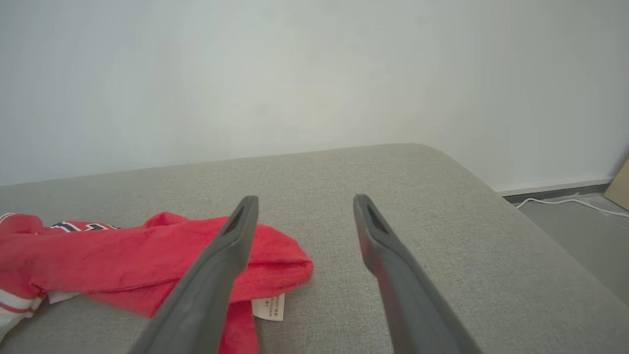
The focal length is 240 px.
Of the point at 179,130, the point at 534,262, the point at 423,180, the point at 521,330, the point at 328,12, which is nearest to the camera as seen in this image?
the point at 521,330

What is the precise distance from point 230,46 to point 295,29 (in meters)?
0.139

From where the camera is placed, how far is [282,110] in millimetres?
566

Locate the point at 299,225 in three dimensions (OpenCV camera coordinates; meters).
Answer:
(-0.016, 0.058, 0.285)

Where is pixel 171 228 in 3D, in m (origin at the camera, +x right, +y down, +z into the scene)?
(-0.126, 0.046, 0.212)

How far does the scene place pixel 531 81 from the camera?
57.7 centimetres

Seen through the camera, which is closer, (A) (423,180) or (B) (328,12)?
(A) (423,180)

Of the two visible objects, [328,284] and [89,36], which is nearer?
[328,284]

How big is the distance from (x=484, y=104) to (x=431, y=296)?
704 millimetres

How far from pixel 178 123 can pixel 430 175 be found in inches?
21.58

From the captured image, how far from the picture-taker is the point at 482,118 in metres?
0.617

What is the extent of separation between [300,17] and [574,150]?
88.6 centimetres

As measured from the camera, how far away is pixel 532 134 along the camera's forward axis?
2.147 ft

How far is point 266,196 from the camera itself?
336 millimetres

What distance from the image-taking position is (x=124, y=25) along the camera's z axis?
1.495 ft

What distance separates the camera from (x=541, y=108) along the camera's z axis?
0.616m

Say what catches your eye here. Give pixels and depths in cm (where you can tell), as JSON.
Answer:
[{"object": "floor", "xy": [580, 221], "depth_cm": 74.4}, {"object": "white cable", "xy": [565, 201]}]

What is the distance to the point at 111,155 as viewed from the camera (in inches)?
22.91
